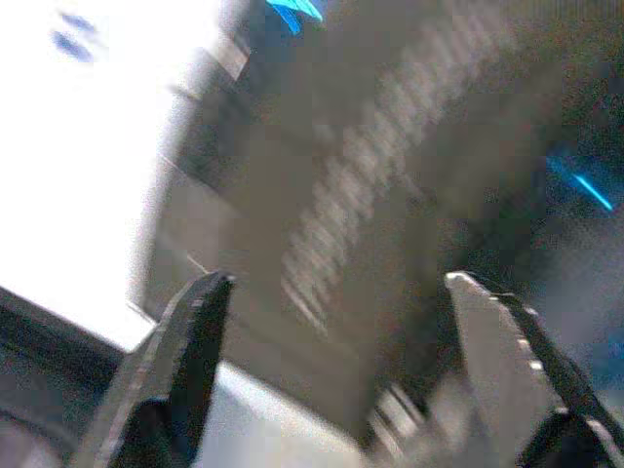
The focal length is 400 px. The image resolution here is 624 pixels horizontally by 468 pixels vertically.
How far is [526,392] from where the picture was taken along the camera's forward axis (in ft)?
0.244

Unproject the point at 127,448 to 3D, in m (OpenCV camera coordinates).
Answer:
(-0.030, 0.035, 0.063)

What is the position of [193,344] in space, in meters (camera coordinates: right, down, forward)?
(-0.024, 0.022, 0.079)

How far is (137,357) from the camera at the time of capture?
0.245ft

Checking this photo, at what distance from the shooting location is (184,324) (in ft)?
0.267

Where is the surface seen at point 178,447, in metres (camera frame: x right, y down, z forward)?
(-0.025, 0.040, 0.073)

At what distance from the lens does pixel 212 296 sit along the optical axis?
92mm

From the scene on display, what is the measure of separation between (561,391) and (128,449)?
0.073 m

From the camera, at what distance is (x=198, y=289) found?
0.307 feet

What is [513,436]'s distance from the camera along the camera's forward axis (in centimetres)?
7.9

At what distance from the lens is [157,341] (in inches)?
3.05

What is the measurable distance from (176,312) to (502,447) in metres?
0.074

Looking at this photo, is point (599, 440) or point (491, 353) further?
point (491, 353)

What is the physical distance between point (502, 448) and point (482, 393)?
13mm

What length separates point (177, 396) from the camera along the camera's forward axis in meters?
0.070

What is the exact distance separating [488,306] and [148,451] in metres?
0.076

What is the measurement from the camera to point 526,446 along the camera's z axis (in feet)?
0.246
